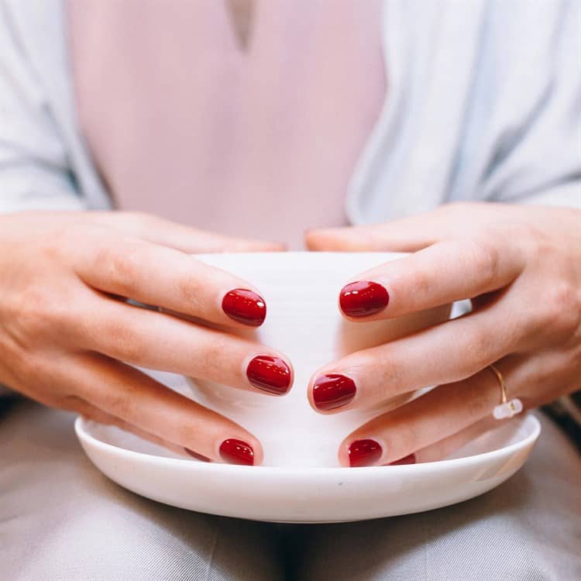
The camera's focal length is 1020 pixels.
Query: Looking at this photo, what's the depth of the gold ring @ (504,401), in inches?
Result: approximately 14.8 inches
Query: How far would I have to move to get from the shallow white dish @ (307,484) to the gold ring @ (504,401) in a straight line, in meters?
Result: approximately 0.111 meters
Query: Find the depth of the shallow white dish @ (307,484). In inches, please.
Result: approximately 11.6 inches
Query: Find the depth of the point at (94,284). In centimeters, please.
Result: approximately 35.7 centimeters
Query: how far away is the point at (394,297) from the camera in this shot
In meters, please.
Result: approximately 0.322 meters
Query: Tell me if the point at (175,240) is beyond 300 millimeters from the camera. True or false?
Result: true
